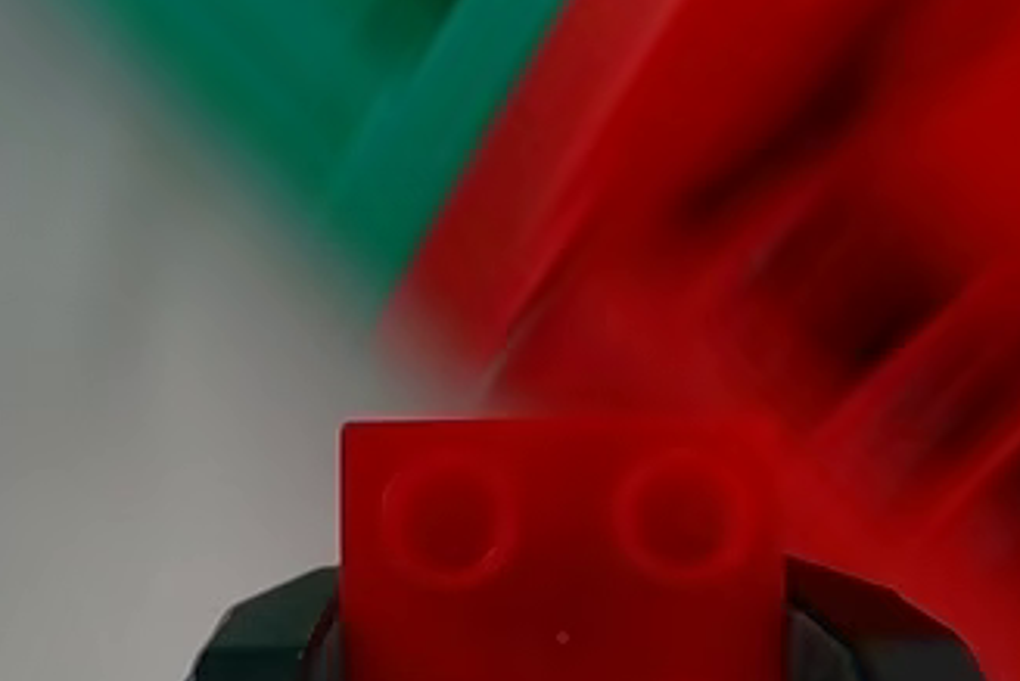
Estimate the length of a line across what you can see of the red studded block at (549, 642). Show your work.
Real span ≈ 3.0 cm
Edges: (347, 645), (779, 639)
Span in the image = √((779 - 347)² + (645 - 639)²) = 432 px
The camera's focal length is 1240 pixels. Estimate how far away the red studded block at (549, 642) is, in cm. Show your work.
Depth = focal length × real span / span in the image = 1240 × 3.0 / 432 = 8.6 cm
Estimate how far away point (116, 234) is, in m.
0.194
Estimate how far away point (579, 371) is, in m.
0.153
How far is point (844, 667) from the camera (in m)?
0.075
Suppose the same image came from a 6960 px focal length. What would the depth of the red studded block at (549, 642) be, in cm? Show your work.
Depth = focal length × real span / span in the image = 6960 × 3.0 / 432 = 48.3 cm
